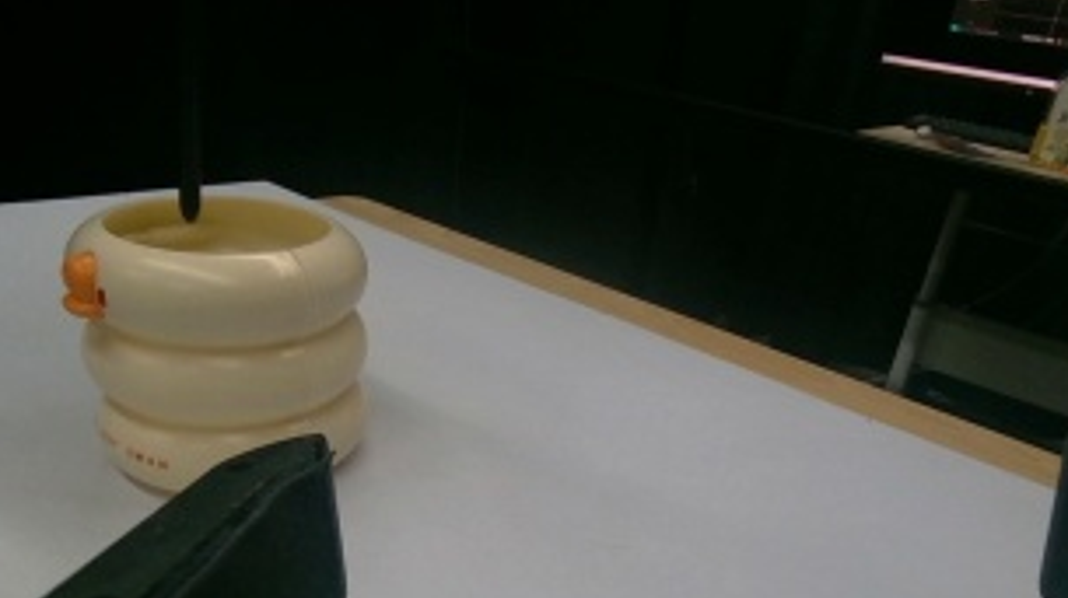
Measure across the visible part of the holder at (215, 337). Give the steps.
Real size ≈ 9.8 cm
Edges: (81, 359), (353, 309)
Size in pixels = sqrt((353 - 81)^2 + (359 - 309)^2) = 277 px
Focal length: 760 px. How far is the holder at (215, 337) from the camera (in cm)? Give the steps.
Distance = focal length * real size / size in pixels = 760 * 9.8 / 277 = 26.9 cm
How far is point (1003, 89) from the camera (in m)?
1.532
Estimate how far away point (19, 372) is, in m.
0.359
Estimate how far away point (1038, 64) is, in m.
1.482
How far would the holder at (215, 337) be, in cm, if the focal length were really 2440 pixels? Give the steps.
Distance = focal length * real size / size in pixels = 2440 * 9.8 / 277 = 86.3 cm
